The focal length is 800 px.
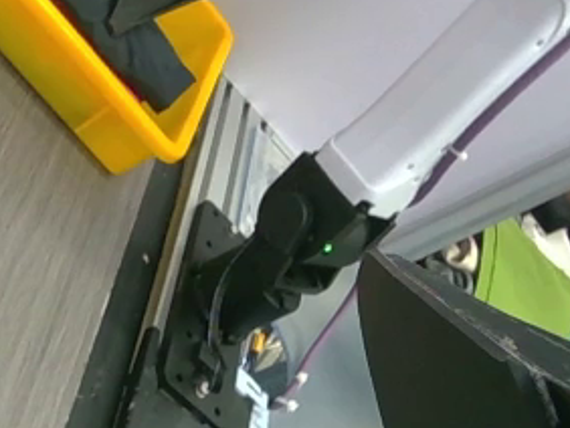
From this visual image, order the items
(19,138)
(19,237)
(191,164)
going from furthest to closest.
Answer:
1. (191,164)
2. (19,138)
3. (19,237)

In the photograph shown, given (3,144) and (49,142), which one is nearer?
(3,144)

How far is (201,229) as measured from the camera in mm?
645

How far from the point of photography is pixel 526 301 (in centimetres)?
106.6

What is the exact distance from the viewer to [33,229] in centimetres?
49.4

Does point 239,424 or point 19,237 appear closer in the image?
point 19,237

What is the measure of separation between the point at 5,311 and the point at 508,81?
1.084 ft

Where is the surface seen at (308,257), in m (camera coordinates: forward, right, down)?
(0.548, 0.014, 0.029)

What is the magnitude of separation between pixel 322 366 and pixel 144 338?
0.752 feet

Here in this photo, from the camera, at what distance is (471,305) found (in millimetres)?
117

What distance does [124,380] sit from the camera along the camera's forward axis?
1.721 ft

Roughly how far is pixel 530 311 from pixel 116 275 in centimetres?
67.7

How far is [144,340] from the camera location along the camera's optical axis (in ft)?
1.78

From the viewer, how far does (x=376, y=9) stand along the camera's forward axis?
0.79 metres

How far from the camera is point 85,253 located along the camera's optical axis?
1.731 ft

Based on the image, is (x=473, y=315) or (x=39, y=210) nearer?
(x=473, y=315)

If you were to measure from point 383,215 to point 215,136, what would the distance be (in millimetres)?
264

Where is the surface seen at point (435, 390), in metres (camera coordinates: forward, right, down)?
(0.116, 0.020, 0.024)

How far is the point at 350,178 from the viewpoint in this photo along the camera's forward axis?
533 mm

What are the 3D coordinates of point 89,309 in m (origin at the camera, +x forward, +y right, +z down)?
(0.506, -0.126, 0.062)

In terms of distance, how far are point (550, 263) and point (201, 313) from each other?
0.69 m

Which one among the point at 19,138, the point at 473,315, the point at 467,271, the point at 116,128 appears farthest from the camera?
the point at 467,271

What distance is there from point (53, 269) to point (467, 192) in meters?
0.56
